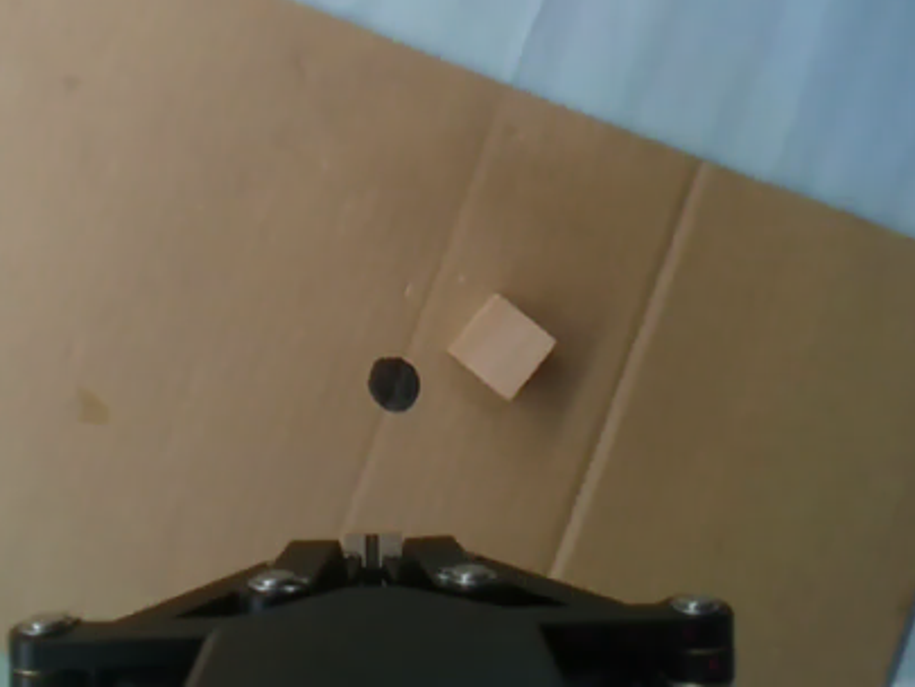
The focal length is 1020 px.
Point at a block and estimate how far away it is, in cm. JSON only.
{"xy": [502, 346], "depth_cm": 39.2}
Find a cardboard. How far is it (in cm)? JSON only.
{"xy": [109, 197], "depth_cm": 41.6}
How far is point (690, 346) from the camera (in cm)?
42.1
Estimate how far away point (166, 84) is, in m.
0.418
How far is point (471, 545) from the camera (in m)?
0.416
